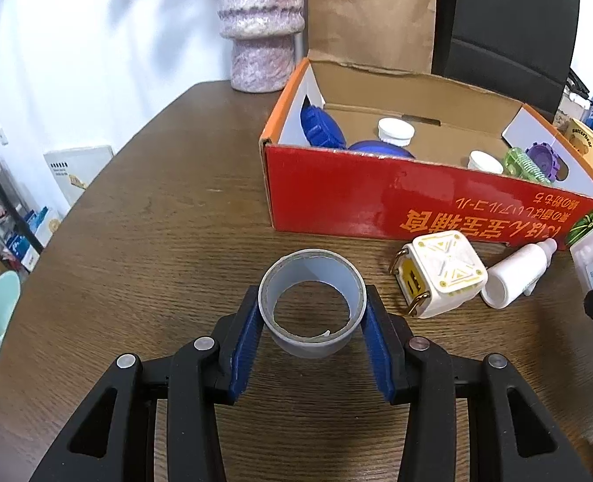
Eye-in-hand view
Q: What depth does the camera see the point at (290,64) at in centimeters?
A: 36.0 centimetres
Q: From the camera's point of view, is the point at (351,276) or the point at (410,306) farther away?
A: the point at (410,306)
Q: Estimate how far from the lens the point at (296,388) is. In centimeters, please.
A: 12.3 centimetres
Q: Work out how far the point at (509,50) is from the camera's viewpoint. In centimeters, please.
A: 23.3 centimetres
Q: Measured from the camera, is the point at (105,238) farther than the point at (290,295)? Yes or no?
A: yes
